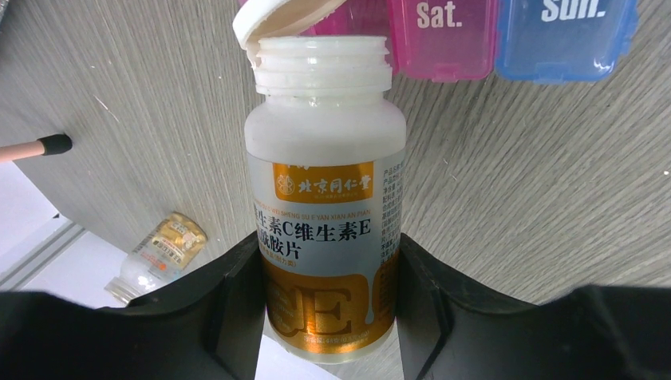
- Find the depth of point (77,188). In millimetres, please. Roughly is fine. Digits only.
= 479
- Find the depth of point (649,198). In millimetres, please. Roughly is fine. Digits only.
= 127
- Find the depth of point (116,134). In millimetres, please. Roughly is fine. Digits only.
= 298
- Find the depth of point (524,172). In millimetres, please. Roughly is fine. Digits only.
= 144
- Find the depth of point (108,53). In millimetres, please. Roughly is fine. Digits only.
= 218
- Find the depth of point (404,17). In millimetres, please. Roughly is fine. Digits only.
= 99
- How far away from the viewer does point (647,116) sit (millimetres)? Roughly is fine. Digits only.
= 109
